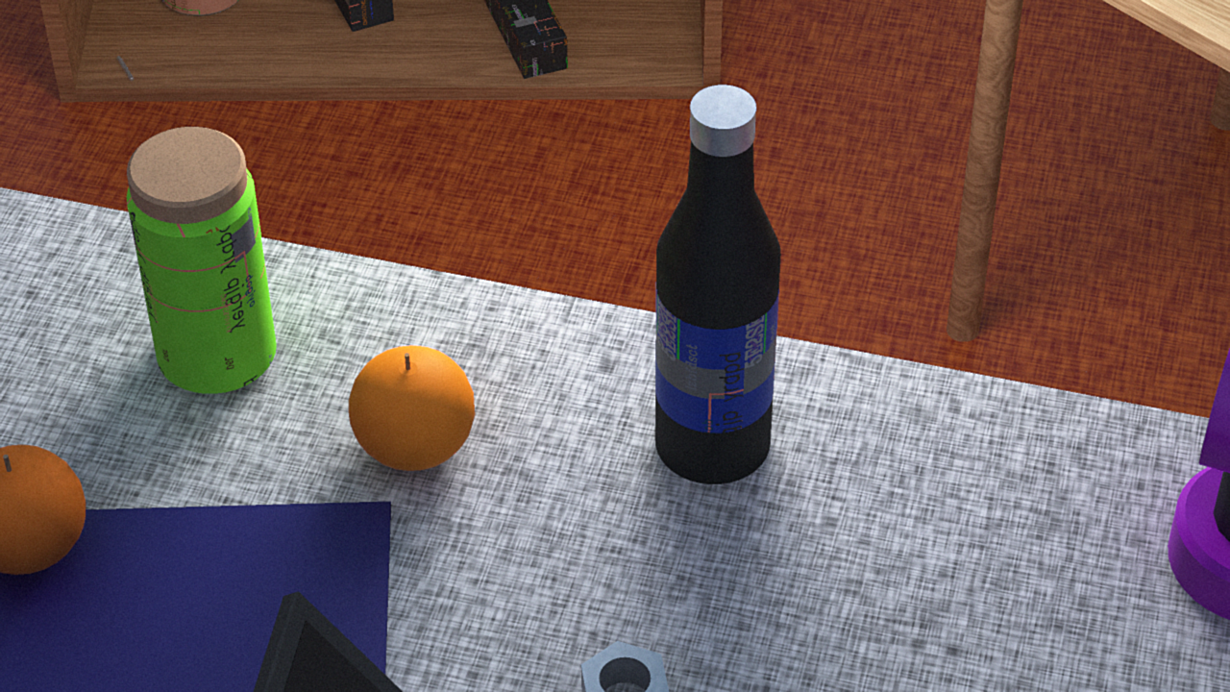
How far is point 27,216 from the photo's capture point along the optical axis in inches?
59.75

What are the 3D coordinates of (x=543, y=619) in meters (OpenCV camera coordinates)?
(-0.035, 0.134, 1.322)

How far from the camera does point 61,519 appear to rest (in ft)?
4.294

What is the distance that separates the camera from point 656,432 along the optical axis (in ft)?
4.547

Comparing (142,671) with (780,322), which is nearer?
(142,671)

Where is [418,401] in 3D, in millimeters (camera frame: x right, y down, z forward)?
(-98, 28, 1347)

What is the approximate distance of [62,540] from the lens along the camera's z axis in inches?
51.75

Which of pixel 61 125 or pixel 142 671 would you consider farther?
pixel 61 125

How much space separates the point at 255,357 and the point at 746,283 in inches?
11.26

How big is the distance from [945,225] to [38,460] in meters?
1.261

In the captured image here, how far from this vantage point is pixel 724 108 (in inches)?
48.49

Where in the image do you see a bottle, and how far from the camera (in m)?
[717,303], 1.283 m

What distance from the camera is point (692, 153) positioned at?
4.091 feet

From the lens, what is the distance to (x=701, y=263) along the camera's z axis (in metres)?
1.274

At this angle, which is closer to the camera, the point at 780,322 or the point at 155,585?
the point at 155,585

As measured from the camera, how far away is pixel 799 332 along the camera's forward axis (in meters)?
2.335

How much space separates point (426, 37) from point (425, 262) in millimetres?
290

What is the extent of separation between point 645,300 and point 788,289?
12.6 cm
